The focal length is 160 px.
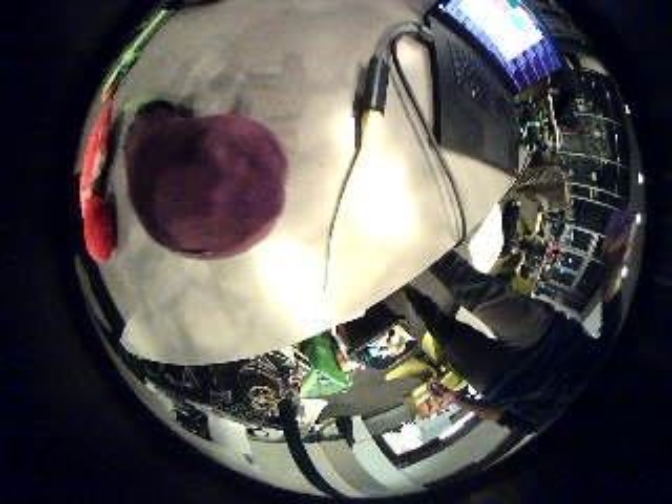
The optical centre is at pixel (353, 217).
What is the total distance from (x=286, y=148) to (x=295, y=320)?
182 millimetres

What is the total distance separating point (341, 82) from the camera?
0.125 metres

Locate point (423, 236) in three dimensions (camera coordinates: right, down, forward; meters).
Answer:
(0.088, 0.034, 0.197)

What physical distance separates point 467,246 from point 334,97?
1.104 meters

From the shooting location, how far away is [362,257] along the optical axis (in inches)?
6.60

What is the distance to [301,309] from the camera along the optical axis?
5.98 inches

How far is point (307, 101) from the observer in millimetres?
119

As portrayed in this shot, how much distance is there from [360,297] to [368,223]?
9.4 centimetres

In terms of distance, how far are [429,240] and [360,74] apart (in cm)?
21.8

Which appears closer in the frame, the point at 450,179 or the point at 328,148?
the point at 328,148

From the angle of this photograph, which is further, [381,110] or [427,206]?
[427,206]

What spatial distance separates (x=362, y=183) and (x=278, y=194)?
90mm

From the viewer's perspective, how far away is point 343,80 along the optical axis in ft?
0.411

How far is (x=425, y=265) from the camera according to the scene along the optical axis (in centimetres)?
21.1

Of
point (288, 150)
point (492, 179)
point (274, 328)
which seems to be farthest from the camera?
point (492, 179)

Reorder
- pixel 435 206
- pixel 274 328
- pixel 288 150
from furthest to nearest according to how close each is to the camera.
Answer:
pixel 435 206, pixel 274 328, pixel 288 150

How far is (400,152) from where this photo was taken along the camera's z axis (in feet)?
0.529

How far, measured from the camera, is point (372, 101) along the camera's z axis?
0.123 meters

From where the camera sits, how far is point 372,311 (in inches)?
39.50

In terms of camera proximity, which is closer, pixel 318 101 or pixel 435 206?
pixel 318 101

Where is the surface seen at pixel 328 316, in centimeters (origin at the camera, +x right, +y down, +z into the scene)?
(-3.3, 12.7, 16.6)

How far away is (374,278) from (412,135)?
0.173 meters

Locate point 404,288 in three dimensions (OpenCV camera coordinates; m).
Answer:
(0.374, 0.610, 1.123)
